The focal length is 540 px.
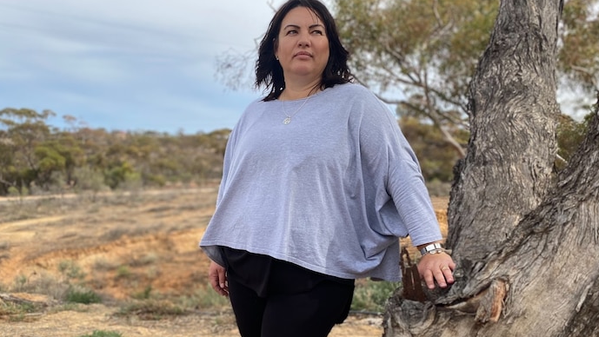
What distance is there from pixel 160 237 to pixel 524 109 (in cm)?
1035

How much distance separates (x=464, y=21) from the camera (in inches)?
522

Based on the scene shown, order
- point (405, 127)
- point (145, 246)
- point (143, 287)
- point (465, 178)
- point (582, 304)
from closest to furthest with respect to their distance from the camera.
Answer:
point (582, 304) → point (465, 178) → point (143, 287) → point (145, 246) → point (405, 127)

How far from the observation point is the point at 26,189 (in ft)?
63.3

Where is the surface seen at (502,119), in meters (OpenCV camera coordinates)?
(0.93, -0.23, 2.53)

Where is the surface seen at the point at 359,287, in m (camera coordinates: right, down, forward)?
(0.68, 1.37, 6.18)

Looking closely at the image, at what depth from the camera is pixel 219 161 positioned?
38.2 metres

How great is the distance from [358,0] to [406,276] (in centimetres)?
1151

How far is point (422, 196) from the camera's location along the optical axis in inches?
59.9

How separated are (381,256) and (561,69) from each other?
1197 cm

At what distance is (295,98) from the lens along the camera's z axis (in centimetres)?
184

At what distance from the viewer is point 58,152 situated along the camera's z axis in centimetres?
2370

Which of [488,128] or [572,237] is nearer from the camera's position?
[572,237]

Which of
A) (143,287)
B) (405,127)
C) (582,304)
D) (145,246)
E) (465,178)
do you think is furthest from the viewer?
(405,127)

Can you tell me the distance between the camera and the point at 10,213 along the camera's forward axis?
1372cm

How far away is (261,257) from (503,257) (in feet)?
2.40

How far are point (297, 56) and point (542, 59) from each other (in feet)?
4.98

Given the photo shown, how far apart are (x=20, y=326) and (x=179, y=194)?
17062mm

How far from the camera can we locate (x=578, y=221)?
154cm

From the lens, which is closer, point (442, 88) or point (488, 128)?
point (488, 128)

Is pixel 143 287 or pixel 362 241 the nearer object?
pixel 362 241

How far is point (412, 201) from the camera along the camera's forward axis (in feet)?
4.98

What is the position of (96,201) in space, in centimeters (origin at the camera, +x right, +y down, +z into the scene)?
(-687, 111, 1785)
